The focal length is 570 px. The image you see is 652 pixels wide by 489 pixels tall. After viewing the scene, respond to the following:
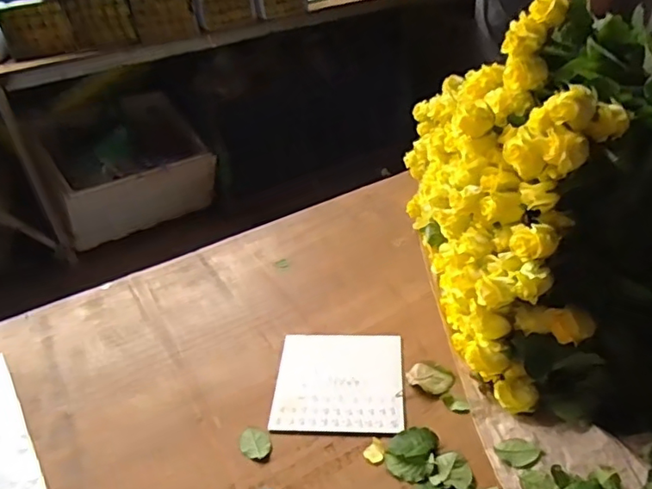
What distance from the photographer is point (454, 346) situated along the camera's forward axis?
733 millimetres

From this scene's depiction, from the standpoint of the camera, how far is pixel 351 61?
2369 mm

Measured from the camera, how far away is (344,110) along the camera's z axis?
2419mm

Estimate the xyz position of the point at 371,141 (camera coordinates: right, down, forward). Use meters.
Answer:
(0.202, -0.455, 2.507)

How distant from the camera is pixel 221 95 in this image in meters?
2.172

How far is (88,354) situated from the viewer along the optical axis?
0.784 meters

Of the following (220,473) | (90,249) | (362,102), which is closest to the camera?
(220,473)

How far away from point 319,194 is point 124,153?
800 millimetres

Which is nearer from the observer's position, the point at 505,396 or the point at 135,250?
the point at 505,396

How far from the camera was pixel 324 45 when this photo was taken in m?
2.285

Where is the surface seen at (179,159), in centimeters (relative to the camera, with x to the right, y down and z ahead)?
(-55.8, -32.3, 216.1)

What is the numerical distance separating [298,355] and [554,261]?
34.3cm

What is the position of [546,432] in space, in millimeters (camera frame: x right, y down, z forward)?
(245, 209, 631)

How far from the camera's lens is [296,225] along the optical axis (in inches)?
41.00

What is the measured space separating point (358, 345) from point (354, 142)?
1.799 metres

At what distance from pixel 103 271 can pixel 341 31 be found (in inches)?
51.87

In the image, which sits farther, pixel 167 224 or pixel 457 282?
pixel 167 224

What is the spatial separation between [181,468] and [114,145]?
65.23 inches

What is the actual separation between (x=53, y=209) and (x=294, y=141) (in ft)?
3.107

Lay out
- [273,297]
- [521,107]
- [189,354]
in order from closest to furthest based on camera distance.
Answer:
1. [521,107]
2. [189,354]
3. [273,297]

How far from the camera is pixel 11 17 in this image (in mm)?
1620

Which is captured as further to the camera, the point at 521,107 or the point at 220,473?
the point at 521,107

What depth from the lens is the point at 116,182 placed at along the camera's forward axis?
2059 mm
